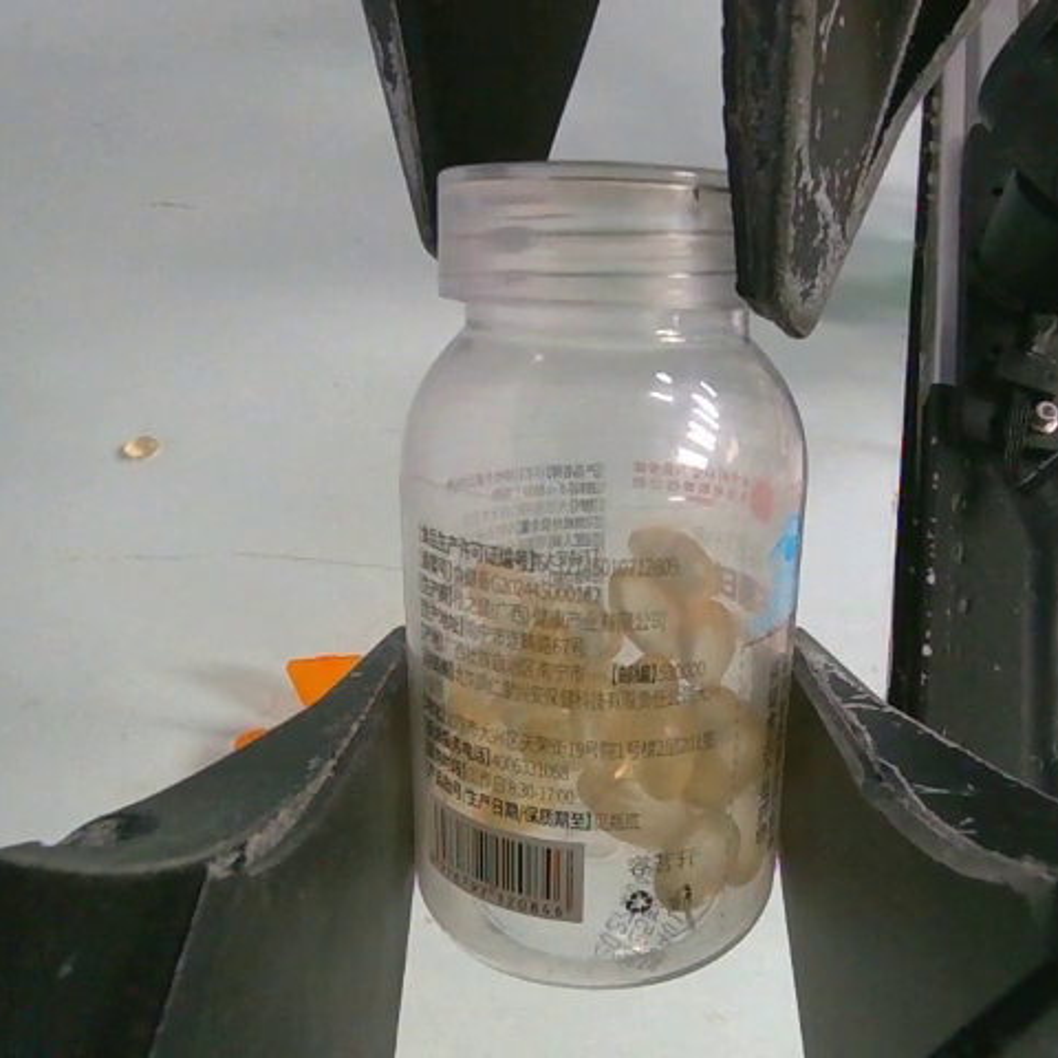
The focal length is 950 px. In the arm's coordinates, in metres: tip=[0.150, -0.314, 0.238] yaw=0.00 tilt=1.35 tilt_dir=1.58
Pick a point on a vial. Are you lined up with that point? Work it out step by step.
Vial: at (605, 468)
Spot straight below the gripper: (611, 651)
Error right in the image ≈ 0.003 m
Error up in the image ≈ -0.001 m
Image right, in the arm's axes = (cos(yaw), sin(yaw)) = (cos(0.00), sin(0.00)) = (1.000, 0.000)
Image up, in the arm's axes = (-sin(yaw), cos(yaw)) = (0.000, 1.000)
Move = error right * image right + error up * image up = 0.003 * (1.000, 0.000) + (-0.001) * (0.000, 1.000) = (0.003, -0.001) m
Goal = tip + move = (0.150, -0.314) + (0.003, -0.001) = (0.153, -0.315) m
Distance to move = sqrt(0.003^2 + (-0.001)^2) = 0.003 m
Lined up (within 0.02 m)? 0.003 < 0.02, so yes
